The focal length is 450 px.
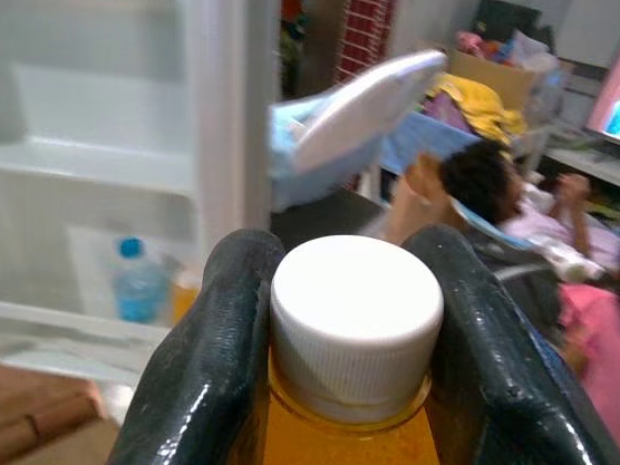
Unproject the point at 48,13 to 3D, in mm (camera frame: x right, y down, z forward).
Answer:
(-276, -231, 462)

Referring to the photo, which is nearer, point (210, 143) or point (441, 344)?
point (441, 344)

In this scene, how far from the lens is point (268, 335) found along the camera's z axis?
7.1 centimetres

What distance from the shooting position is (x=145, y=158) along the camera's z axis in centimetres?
52.4

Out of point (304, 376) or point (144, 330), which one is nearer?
point (304, 376)

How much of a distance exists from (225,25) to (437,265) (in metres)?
0.39

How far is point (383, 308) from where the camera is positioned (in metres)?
0.07

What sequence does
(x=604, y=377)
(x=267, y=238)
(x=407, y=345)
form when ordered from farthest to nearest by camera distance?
(x=604, y=377) → (x=267, y=238) → (x=407, y=345)

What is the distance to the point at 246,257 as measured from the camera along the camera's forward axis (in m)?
0.08

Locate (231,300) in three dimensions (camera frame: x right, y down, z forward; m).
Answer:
(-0.012, 0.011, 0.068)

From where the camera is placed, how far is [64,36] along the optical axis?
1.555 feet

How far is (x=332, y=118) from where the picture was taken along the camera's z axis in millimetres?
578

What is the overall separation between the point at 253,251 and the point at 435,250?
0.03 m

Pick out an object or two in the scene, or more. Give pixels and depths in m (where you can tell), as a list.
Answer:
- orange juice bottle [354, 457]
- white cap [356, 313]: 0.067 m

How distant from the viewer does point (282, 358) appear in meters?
0.07

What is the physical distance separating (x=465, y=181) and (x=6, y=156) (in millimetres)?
1012

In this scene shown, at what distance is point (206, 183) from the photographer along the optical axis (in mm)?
468

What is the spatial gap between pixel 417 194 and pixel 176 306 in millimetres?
831
